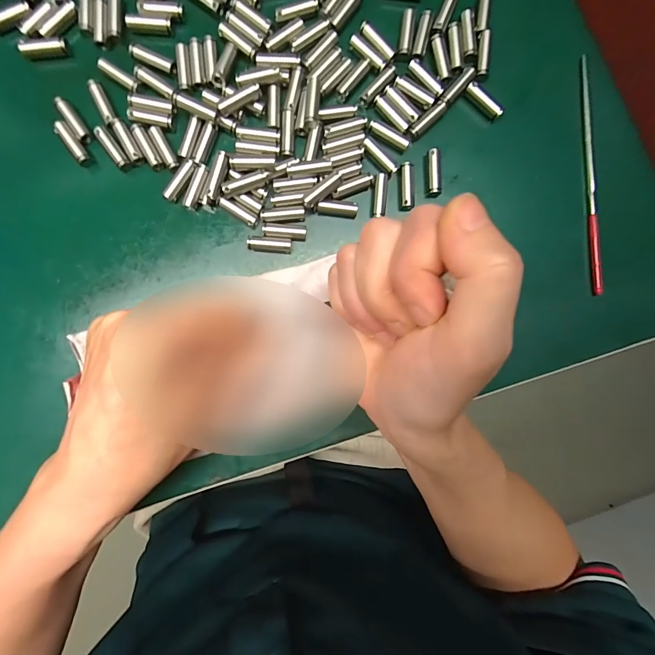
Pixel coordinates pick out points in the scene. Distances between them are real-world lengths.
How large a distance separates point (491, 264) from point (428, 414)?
5.6 cm

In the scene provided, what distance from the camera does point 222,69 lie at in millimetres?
200

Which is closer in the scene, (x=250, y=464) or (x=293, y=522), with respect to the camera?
(x=250, y=464)

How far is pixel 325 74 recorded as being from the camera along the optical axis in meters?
0.206

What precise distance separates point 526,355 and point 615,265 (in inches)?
3.02

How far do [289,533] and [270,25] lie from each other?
32.4 cm

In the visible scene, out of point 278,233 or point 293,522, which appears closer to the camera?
point 278,233

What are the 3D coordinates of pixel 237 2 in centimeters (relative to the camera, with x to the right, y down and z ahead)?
(-5.0, -18.0, 20.5)

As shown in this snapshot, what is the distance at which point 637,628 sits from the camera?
7.60 inches

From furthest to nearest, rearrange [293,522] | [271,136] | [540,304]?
[293,522] > [540,304] > [271,136]

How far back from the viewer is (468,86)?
20.8 centimetres

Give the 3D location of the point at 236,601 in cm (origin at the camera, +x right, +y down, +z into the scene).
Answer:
(-4.9, 14.8, 20.0)

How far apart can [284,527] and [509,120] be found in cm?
31.1

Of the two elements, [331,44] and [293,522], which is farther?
[293,522]

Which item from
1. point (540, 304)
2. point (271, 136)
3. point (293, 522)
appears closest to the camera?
point (271, 136)

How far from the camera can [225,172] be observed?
0.202 m

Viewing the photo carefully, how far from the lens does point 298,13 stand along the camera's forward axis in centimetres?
20.6

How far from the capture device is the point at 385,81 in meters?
0.208

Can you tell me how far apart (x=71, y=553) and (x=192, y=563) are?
0.434ft

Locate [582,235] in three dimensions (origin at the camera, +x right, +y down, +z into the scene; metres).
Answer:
(0.151, -0.055, 0.219)

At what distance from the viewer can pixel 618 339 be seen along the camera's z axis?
0.715 ft

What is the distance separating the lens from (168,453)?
162 mm

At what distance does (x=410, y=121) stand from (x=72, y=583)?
12.04 inches
